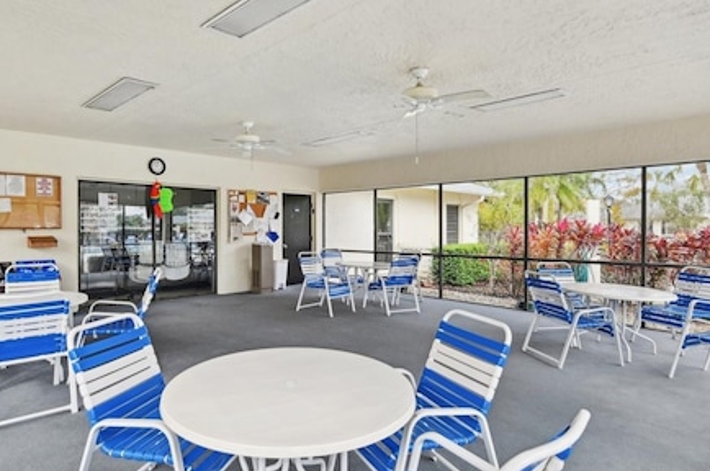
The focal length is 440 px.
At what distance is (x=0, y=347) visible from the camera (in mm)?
2714

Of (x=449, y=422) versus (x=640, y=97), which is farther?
(x=640, y=97)

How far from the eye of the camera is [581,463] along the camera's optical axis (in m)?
2.63

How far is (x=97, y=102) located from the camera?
4.42 m

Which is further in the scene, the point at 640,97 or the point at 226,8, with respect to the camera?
the point at 640,97

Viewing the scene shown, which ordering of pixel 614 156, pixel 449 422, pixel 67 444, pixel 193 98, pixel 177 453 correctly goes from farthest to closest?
pixel 614 156 → pixel 193 98 → pixel 67 444 → pixel 449 422 → pixel 177 453

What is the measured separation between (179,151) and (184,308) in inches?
108

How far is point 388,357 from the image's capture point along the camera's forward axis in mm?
4547

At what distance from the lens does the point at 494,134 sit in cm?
655

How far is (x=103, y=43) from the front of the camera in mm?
3028

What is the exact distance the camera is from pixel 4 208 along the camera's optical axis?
5415mm

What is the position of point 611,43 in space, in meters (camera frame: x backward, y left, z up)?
(-3.40, -1.85, 1.42)

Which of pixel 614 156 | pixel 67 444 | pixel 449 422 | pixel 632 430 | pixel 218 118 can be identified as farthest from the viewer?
pixel 614 156

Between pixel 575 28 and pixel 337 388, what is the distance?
289 cm

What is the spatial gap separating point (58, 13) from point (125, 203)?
191 inches

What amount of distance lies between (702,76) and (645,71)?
0.61 meters

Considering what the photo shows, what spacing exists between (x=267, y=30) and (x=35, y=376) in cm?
349

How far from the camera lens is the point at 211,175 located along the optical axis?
26.1 ft

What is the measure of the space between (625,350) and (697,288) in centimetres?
113

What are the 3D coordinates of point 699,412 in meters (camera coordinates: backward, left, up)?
(-3.45, -2.46, -1.28)

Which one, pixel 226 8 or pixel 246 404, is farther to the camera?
pixel 226 8

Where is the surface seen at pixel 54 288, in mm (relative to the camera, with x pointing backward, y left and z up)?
(-4084, 3021, -532)

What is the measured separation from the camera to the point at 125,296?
22.8 ft
